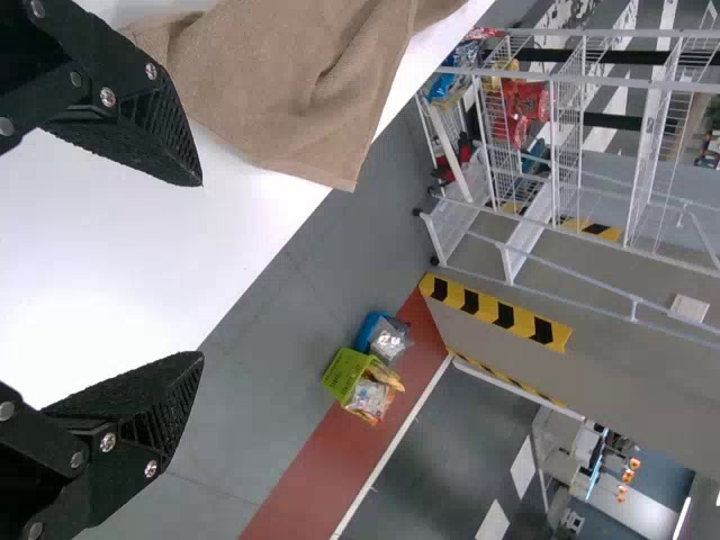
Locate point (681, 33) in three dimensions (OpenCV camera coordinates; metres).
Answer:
(0.905, -0.673, 1.259)

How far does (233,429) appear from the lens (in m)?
1.700

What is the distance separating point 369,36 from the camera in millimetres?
490

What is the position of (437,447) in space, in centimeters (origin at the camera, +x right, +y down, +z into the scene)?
(56.5, 141.6, 346.8)

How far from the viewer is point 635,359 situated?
181.7 centimetres

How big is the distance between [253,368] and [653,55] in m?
2.035

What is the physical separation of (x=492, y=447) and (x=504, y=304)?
3.223m

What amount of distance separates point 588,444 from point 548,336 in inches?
256.71

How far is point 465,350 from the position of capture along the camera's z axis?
9.095ft

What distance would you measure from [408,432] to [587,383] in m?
1.290

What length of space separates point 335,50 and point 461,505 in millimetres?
5058

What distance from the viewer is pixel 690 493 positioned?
31.639 feet

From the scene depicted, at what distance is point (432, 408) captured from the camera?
3162 millimetres

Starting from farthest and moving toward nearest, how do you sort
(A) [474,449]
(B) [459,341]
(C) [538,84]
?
(A) [474,449]
(B) [459,341]
(C) [538,84]

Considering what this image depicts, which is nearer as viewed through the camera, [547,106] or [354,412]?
[547,106]

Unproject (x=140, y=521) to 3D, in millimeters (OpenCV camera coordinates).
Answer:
(-770, 872, 1502)

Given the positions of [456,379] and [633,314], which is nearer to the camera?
[633,314]

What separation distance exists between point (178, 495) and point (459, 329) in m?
1.628

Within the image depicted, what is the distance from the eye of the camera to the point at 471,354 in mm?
2756

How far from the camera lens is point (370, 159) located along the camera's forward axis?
1.809 meters

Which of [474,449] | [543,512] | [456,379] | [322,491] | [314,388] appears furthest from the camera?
[543,512]

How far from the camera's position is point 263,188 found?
47.1 centimetres
